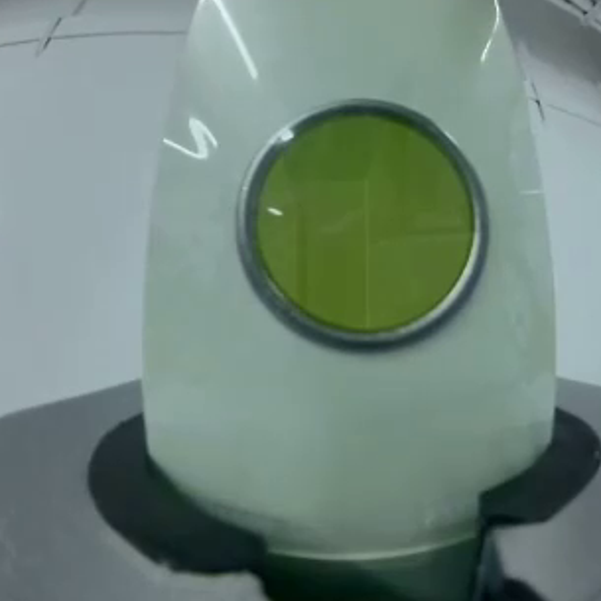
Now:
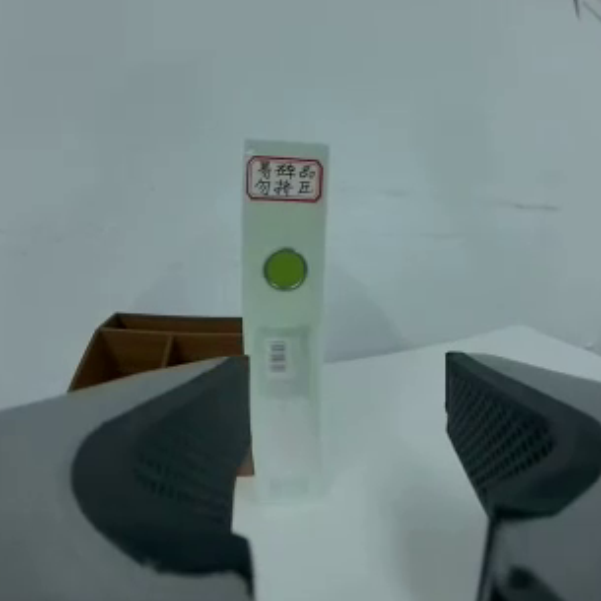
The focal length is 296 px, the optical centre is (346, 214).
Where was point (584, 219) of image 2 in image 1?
[576, 308]
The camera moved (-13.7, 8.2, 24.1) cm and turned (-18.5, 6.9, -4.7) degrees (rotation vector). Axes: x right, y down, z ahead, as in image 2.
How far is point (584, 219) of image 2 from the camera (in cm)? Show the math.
Same point in image 1: (576, 308)
Lens distortion: too large to triangulate
Depth by eye ≈ 102.7 cm
